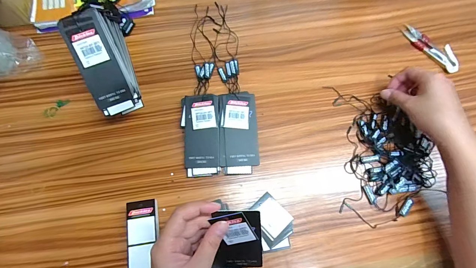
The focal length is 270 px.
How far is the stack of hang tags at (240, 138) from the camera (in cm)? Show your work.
Opposite edges: (238, 92), (241, 174)
Actual size ≈ 12.2 cm
Apparent size = √((241 - 238)² + (174 - 92)²) = 82 px
Distance = focal length × actual size / apparent size = 270 × 12.2 / 82 = 40.2 cm
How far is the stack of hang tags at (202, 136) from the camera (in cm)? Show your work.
Opposite edges: (199, 95), (201, 176)
Actual size ≈ 12.0 cm
Apparent size = √((201 - 199)² + (176 - 95)²) = 81 px
Distance = focal length × actual size / apparent size = 270 × 12.0 / 81 = 40.0 cm
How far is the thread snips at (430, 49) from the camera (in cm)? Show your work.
Opposite edges: (404, 24), (459, 69)
Actual size ≈ 11.7 cm
Apparent size = √((459 - 404)² + (69 - 24)²) = 71 px
Distance = focal length × actual size / apparent size = 270 × 11.7 / 71 = 44.5 cm
